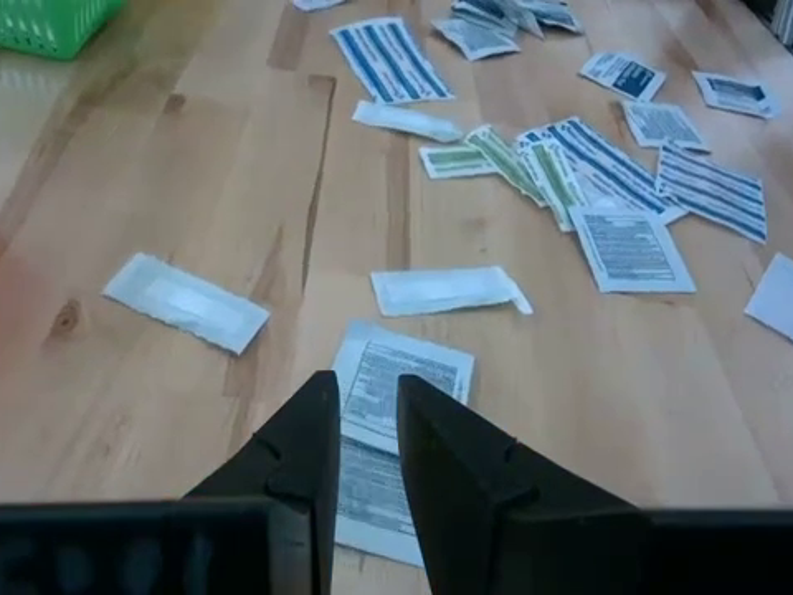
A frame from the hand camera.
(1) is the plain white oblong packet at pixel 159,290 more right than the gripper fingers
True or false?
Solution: false
